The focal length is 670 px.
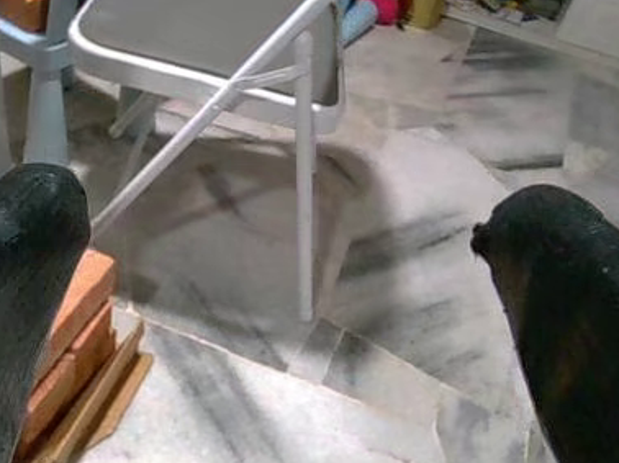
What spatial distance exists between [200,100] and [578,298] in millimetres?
814

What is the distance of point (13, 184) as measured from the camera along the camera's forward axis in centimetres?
8.6

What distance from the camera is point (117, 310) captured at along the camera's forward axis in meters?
1.024

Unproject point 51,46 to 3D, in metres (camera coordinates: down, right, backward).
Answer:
(-0.282, -0.393, -0.944)

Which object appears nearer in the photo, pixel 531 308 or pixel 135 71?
pixel 531 308

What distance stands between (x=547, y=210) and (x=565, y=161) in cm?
175.1

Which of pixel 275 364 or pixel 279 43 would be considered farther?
pixel 275 364

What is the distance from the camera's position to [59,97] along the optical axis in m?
1.008

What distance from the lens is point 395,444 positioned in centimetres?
101.8

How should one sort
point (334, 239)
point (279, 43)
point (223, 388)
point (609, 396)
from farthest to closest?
point (334, 239) → point (223, 388) → point (279, 43) → point (609, 396)

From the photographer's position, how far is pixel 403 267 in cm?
130.6

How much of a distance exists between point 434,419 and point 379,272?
1.007 feet

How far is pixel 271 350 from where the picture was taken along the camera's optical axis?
42.79 inches

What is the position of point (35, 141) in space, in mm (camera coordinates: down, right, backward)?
(-148, -453, -1029)

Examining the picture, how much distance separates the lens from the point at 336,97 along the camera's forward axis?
91.3 centimetres

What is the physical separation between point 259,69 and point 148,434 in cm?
53.4

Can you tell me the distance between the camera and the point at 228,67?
34.00 inches

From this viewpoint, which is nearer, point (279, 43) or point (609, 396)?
point (609, 396)

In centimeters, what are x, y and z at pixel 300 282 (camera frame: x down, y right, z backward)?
(8.2, -1.8, -109.0)

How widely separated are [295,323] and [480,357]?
1.062 feet

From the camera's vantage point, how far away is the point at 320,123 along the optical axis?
0.899 m

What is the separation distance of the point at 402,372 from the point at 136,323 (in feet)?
1.449

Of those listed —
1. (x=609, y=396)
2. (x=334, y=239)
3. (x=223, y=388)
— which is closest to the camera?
(x=609, y=396)
